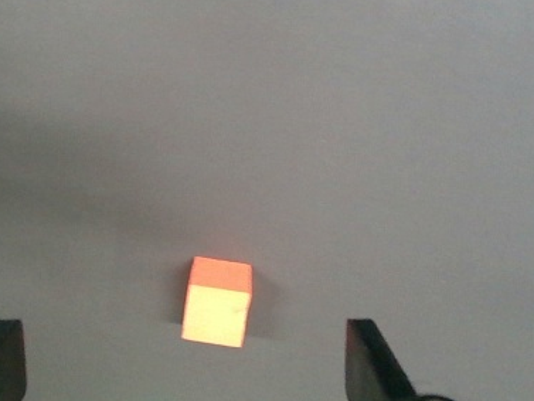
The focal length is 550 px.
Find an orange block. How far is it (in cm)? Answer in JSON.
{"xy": [217, 302], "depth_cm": 54.4}
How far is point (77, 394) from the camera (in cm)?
64.4
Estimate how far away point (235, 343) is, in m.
0.55
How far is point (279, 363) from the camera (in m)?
0.62
